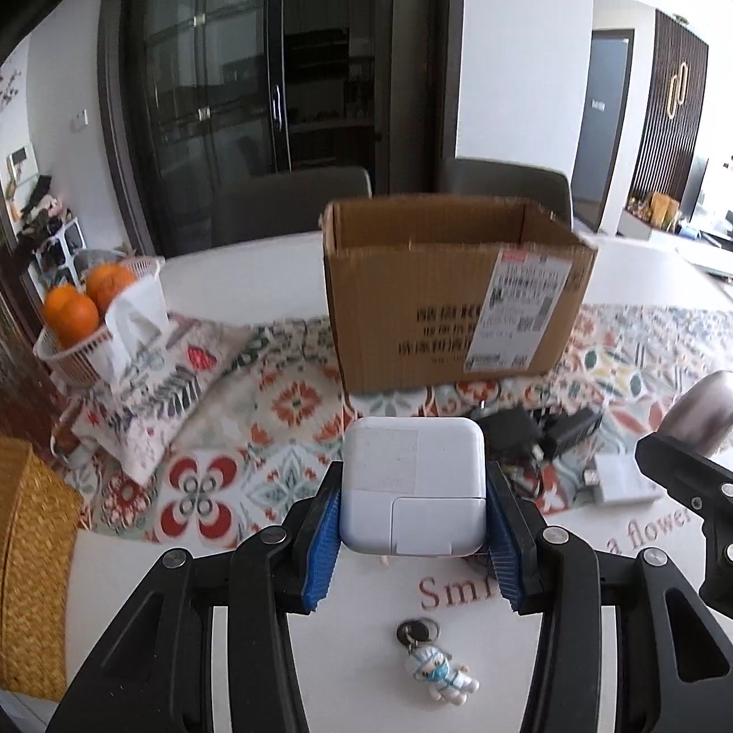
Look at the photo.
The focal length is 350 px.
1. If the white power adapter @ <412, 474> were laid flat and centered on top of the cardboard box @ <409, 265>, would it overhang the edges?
no
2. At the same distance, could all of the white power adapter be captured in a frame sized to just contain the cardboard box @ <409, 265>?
yes
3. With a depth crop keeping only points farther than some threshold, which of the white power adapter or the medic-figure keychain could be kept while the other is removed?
the medic-figure keychain
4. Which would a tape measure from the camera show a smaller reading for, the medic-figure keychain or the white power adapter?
the white power adapter
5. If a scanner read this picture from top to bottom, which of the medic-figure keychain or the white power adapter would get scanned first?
the white power adapter
